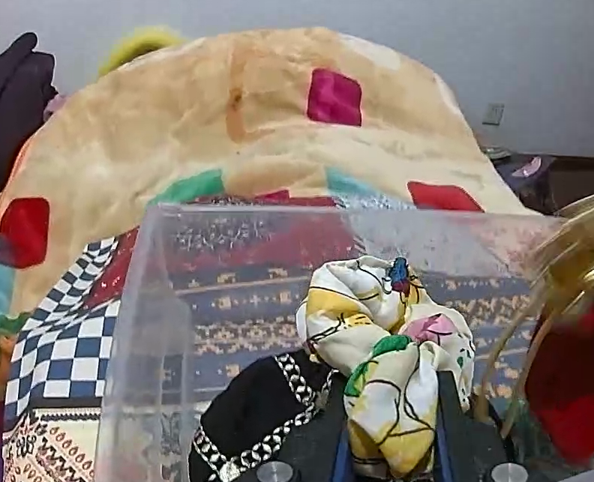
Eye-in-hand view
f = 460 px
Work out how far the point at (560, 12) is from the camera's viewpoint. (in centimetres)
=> It's roughly 145.6 centimetres from the lens.
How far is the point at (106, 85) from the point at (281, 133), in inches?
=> roughly 12.3 inches
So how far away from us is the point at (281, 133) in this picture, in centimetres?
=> I'd estimate 60.2 centimetres.
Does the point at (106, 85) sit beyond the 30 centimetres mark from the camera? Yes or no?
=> Yes.
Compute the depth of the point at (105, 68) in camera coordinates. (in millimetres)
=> The depth is 1321 millimetres.
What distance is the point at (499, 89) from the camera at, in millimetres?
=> It's about 1642 millimetres away.
